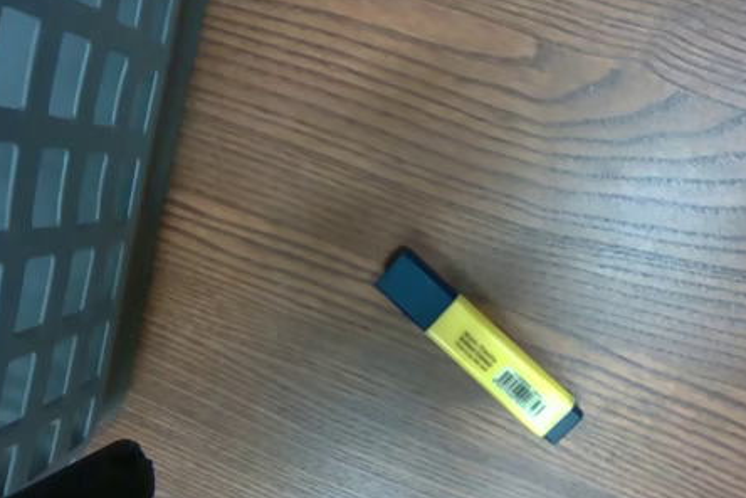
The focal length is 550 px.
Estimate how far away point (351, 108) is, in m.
0.26
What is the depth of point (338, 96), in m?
0.26
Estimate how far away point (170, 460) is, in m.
0.29
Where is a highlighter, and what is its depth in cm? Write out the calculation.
Pixel: (511, 377)
Edge pixels: (389, 264), (569, 429)
Apparent span = sqrt((569 - 389)^2 + (429 - 264)^2) = 244 px
True span: about 11.4 cm
Distance from the camera = focal length * true span / apparent span = 550 * 11.4 / 244 = 25.7 cm
